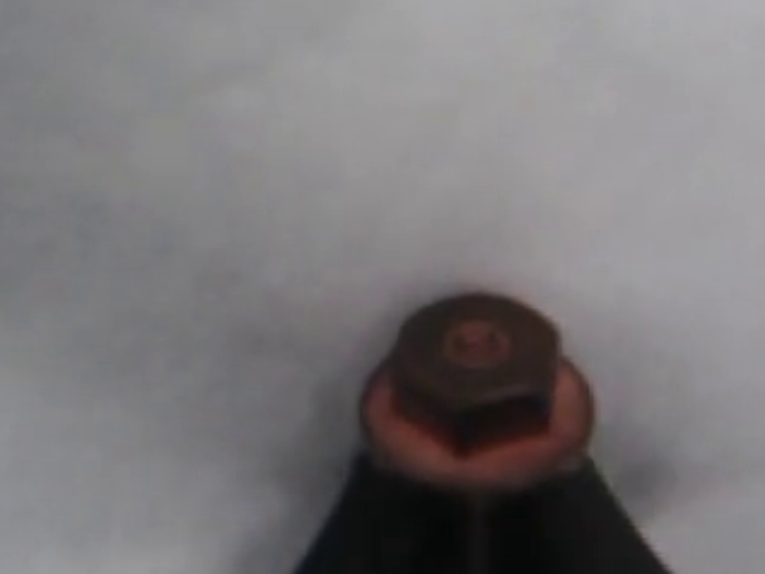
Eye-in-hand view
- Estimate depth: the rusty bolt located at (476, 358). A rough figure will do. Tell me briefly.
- Somewhere near 10 centimeters.
